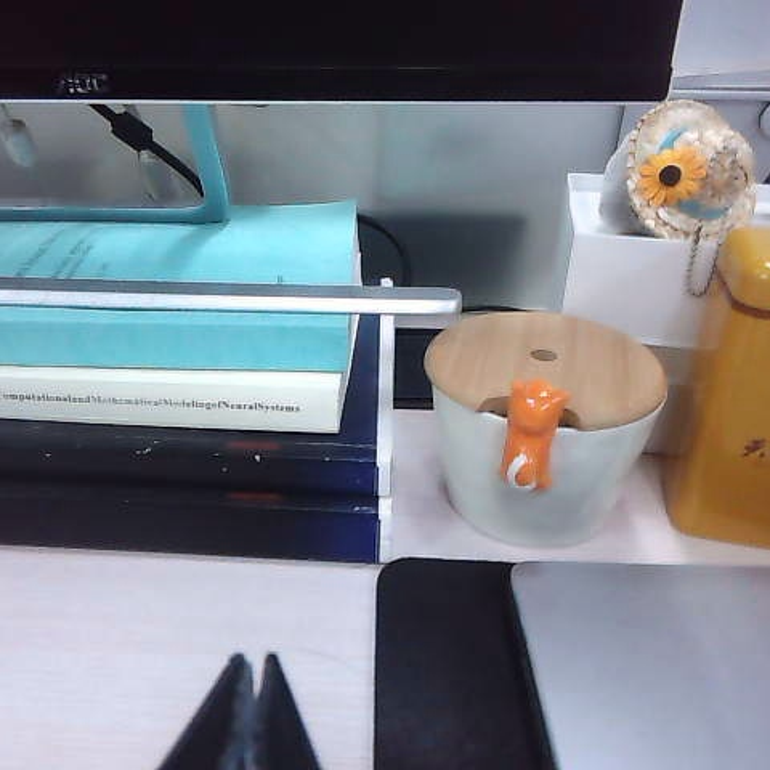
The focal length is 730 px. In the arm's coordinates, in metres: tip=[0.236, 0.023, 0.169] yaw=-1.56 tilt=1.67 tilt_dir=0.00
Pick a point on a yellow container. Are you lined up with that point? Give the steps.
Yellow container: at (749, 480)
Where the gripper would land, going straight down: below the picture
Offset right in the picture ≈ 0.189 m
Offset up in the picture ≈ 0.206 m
Picture right, in the arm's axes = (cos(yaw), sin(yaw)) = (cos(-1.56), sin(-1.56)) = (0.011, -1.000)
Picture up, in the arm's axes = (-sin(yaw), cos(yaw)) = (1.000, 0.011)
Move = offset right · picture right + offset up · picture up = 0.189 · (0.011, -1.000) + 0.206 · (1.000, 0.011) = (0.208, -0.187) m
New position = tip + move = (0.236, 0.023) + (0.208, -0.187) = (0.444, -0.164) m
Distance to move = √(0.208² + (-0.187)²) = 0.280 m
Lined up (within 0.02 m)? 0.280 ≥ 0.02, so no
